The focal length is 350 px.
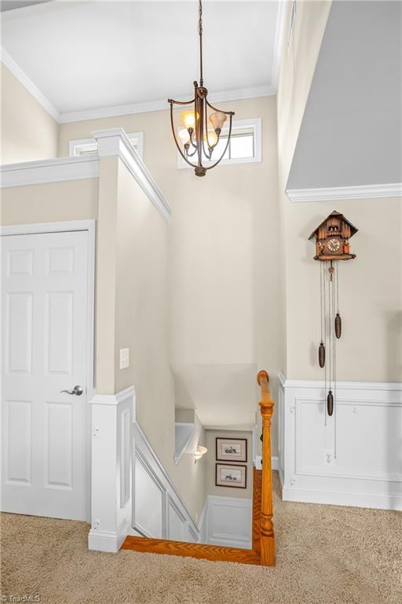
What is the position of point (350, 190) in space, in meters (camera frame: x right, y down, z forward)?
(1.24, -0.92, 2.91)

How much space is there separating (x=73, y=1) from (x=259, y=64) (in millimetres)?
1747

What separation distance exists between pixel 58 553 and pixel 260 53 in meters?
4.33

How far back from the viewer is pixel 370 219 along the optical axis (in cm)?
293

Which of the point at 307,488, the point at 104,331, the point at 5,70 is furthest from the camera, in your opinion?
the point at 5,70

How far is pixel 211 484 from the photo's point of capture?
5852 millimetres

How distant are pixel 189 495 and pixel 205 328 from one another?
2424 millimetres

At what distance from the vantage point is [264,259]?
378cm

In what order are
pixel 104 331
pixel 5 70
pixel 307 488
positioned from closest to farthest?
pixel 104 331, pixel 307 488, pixel 5 70

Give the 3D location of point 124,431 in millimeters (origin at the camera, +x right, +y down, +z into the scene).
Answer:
(-528, 890, 2422)

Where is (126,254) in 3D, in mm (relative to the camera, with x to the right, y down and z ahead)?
(-549, -351, 2598)

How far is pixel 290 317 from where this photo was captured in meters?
3.04

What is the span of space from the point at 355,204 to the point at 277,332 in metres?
1.46

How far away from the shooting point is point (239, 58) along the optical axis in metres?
3.40

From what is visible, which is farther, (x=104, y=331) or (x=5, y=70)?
(x=5, y=70)

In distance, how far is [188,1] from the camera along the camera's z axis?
275 cm

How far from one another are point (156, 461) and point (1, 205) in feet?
8.22

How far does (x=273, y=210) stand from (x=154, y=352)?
197 centimetres

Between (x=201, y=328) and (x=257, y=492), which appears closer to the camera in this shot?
(x=257, y=492)

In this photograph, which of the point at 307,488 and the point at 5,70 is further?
the point at 5,70

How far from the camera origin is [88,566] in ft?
6.76

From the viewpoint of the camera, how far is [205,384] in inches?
164

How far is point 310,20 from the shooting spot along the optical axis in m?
1.67
